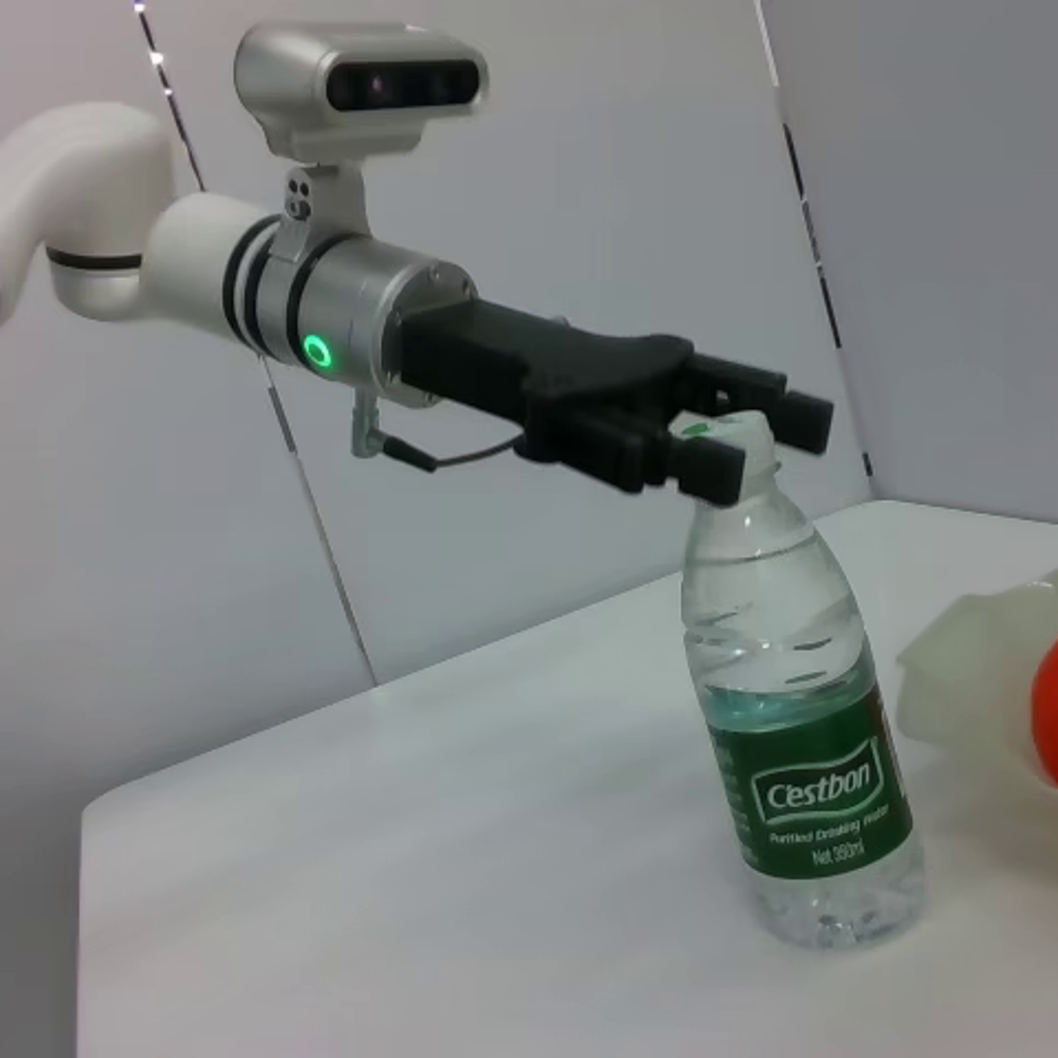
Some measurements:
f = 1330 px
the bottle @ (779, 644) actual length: 183 mm
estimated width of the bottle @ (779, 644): 59 mm
